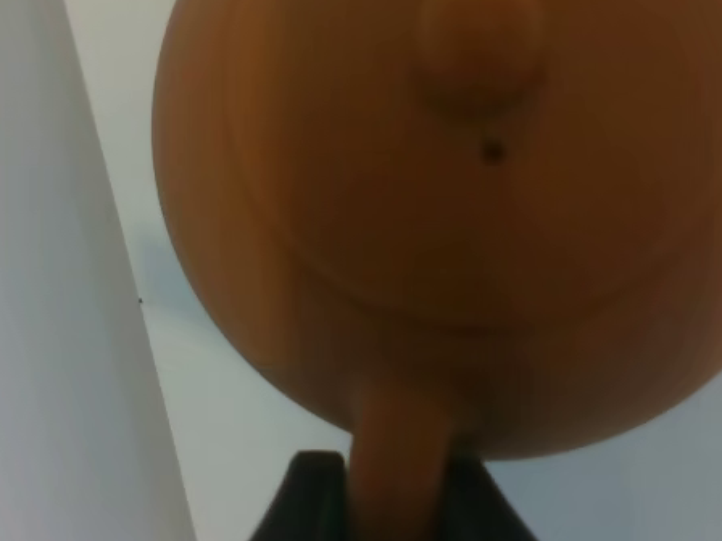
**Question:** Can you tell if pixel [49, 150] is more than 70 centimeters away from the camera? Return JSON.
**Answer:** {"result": false}

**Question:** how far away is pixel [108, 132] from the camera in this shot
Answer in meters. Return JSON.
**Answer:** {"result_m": 0.307}

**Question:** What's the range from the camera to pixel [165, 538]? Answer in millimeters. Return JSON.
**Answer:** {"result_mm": 344}

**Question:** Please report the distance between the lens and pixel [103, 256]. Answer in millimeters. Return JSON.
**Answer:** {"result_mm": 325}

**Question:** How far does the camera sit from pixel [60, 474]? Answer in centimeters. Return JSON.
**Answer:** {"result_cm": 33.0}

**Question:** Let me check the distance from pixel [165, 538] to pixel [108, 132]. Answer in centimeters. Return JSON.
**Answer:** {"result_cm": 14.1}

